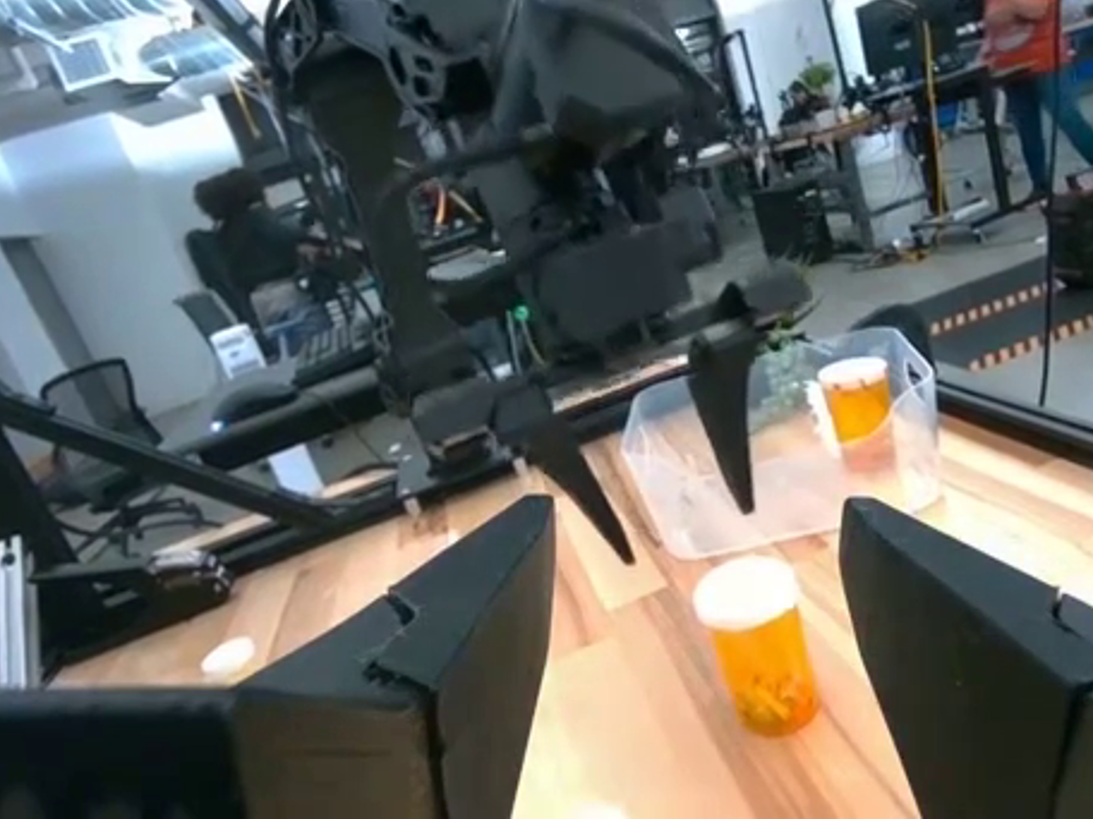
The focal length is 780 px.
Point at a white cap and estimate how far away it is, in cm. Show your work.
Pixel: (749, 590)
Edge pixels: (697, 609), (794, 576)
Size in pixels = √((794 - 697)² + (609 - 576)²) = 102 px
Actual size ≈ 4.8 cm
Distance = focal length · actual size / size in pixels = 780 · 4.8 / 102 = 36.7 cm
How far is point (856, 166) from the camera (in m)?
4.48
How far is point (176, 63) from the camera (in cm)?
440.7
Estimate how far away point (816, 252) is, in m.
4.77
